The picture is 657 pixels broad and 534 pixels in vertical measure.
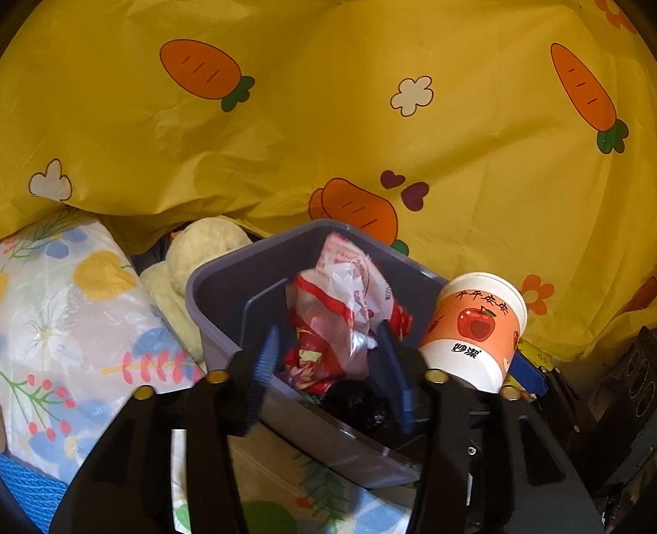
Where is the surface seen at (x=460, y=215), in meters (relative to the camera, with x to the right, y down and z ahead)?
(0.196, -0.077, 0.345)

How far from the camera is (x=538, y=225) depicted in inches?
10.90

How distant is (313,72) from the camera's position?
33.2 centimetres

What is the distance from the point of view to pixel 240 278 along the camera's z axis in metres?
0.216

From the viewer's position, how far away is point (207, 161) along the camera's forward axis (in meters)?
0.373

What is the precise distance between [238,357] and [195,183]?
14.73 inches

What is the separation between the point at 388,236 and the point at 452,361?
336mm

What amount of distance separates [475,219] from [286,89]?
36.2cm

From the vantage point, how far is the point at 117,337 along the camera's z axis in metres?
0.168

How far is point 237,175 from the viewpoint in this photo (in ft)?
1.400

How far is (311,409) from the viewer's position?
11.7 cm

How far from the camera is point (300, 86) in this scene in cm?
34.8

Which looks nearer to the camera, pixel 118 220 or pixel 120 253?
pixel 120 253

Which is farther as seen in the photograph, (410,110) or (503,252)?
(503,252)

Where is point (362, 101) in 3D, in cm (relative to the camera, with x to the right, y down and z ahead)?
(5.1, -24.6, 32.7)

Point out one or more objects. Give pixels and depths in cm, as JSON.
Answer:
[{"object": "grey plastic bin", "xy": [229, 287], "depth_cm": 20.8}]

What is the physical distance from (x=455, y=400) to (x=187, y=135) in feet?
1.404

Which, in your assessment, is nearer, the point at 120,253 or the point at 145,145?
the point at 120,253
